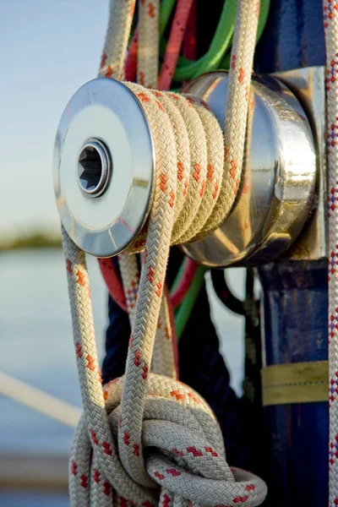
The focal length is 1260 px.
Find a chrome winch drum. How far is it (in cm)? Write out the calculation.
Position in the image: (128, 171)
Edges: (54, 166), (315, 178)
Span in pixels = sqrt((315 - 54)^2 + (178 - 166)^2) = 261 px
Physical span ≈ 15.4 cm
Distance from the camera = focal length * physical span / span in pixels = 1260 * 15.4 / 261 = 74.3 cm
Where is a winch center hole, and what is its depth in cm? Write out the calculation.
Position in the image: (93, 168)
Edges: (93, 142), (93, 194)
Span in pixels = 194 - 142 = 52 px
Physical span ≈ 3.0 cm
Distance from the camera = focal length * physical span / span in pixels = 1260 * 3.0 / 52 = 72.7 cm
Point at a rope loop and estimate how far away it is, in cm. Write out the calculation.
Position in the image: (165, 453)
Edges: (79, 434), (264, 485)
Span in pixels = sqrt((264 - 79)^2 + (485 - 434)^2) = 192 px
Physical span ≈ 11.2 cm
Distance from the camera = focal length * physical span / span in pixels = 1260 * 11.2 / 192 = 73.5 cm
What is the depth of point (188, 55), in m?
0.875
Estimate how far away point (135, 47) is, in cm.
85.9
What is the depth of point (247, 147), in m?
0.750
